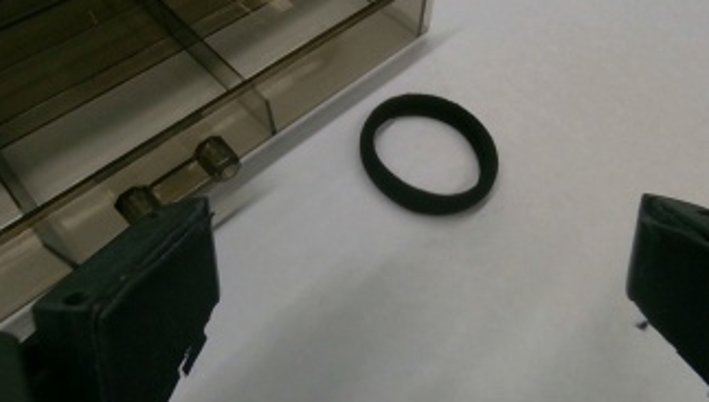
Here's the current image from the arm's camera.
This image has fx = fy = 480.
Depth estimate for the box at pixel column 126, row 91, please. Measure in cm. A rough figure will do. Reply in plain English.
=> The box at pixel column 126, row 91 appears at a camera distance of 18 centimeters.
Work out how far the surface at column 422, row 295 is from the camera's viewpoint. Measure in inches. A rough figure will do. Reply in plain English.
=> Looking through the camera, the surface at column 422, row 295 is about 6 inches away.
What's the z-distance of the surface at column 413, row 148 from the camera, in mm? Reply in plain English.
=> From where the picture was taken, the surface at column 413, row 148 is about 168 millimeters away.
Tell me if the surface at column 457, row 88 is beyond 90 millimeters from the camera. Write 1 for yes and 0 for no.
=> 1
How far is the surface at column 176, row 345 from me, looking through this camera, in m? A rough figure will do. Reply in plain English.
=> Seen from the camera, the surface at column 176, row 345 lies at a depth of 0.08 meters.
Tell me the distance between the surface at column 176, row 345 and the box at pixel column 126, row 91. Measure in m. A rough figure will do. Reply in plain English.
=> Measured in 3D, the distance from the surface at column 176, row 345 to the box at pixel column 126, row 91 is 0.13 meters.
